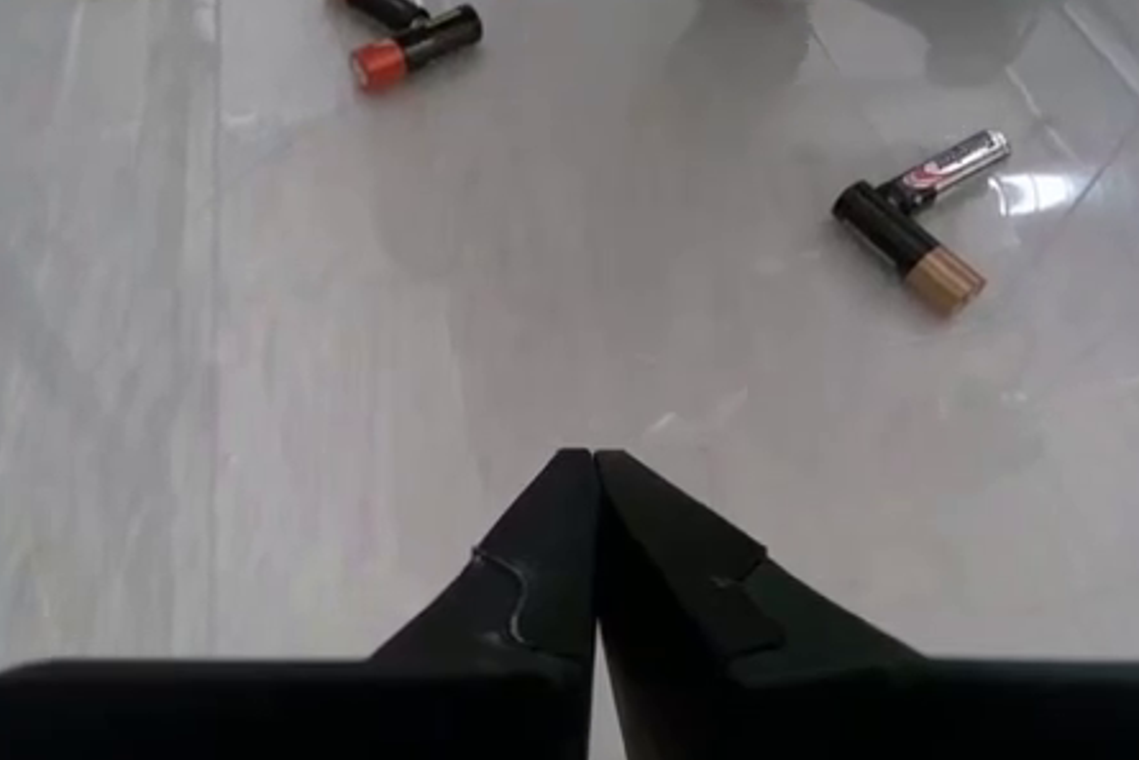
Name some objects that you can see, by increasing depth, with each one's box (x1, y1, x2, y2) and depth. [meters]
1. black and copper battery: [832, 131, 1011, 317]; 0.250 m
2. silver battery: [878, 131, 1011, 215]; 0.259 m
3. black and copper battery: [351, 5, 484, 92]; 0.284 m

